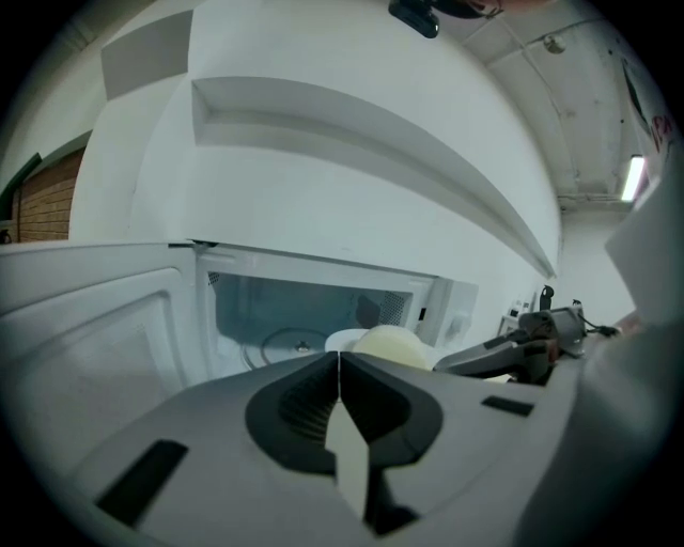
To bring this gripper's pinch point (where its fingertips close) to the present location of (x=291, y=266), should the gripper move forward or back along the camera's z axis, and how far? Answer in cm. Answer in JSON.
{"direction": "forward", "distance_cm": 6.3}

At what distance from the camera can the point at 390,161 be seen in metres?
0.531

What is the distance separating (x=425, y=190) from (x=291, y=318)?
2.330 ft

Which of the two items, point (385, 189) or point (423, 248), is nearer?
point (385, 189)

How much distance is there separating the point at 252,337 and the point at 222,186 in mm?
448

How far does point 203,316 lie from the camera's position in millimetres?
149

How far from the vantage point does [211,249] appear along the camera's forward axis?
0.144 meters

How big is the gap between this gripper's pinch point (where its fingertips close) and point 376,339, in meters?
0.061

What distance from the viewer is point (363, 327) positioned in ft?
1.221

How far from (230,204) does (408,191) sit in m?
0.635

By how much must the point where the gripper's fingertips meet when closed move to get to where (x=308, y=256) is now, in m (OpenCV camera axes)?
(-0.045, -0.072, 0.066)

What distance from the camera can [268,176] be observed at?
1.409ft

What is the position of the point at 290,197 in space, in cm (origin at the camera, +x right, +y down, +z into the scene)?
(-15.9, -23.9, 45.9)

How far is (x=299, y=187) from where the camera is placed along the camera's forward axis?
1.517ft

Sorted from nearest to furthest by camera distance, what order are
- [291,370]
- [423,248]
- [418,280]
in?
[291,370], [418,280], [423,248]

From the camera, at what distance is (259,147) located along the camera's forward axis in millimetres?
402

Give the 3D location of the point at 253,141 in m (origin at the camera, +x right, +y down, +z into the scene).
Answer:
(-0.280, -0.425, 0.391)

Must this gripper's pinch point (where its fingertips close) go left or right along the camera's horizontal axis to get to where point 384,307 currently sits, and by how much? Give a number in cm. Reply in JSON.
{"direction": "right", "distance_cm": 7.6}

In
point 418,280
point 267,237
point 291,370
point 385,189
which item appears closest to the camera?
point 291,370

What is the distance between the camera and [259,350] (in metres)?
0.280

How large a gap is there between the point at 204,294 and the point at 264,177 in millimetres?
432

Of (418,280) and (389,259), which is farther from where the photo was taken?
(389,259)

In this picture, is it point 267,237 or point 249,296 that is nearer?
point 249,296

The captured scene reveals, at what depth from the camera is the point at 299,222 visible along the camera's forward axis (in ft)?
1.579

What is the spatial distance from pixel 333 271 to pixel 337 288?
0.274 metres

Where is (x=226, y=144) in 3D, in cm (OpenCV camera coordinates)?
(-36.9, -41.5, 36.6)

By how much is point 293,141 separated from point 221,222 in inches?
13.63
